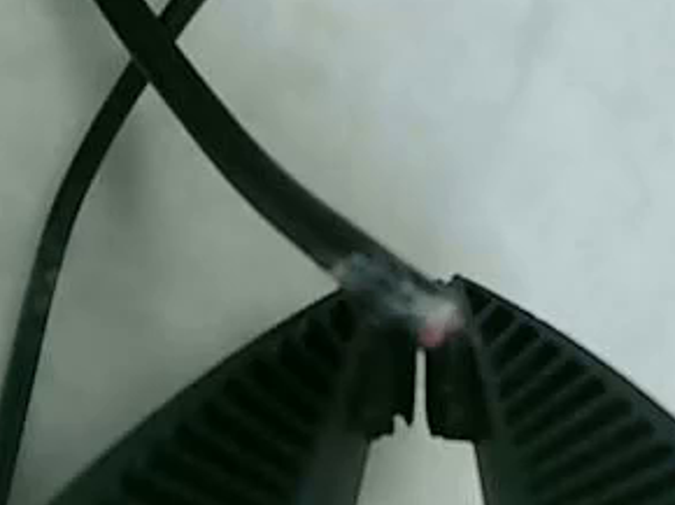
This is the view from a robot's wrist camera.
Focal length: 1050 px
Input: What depth does the camera see point (x=3, y=364) at? In cm, please. Digits only.
Output: 14.5
Input: Quick one: depth of point (x=45, y=70)? In cm, please. Digits only.
Output: 14.4
Input: How far away from the viewer does point (x=129, y=115) sit? In cm, please. Digits only.
Output: 14.3
Input: From the camera, how far is point (x=306, y=3)? In cm, please. Digits only.
Output: 14.1
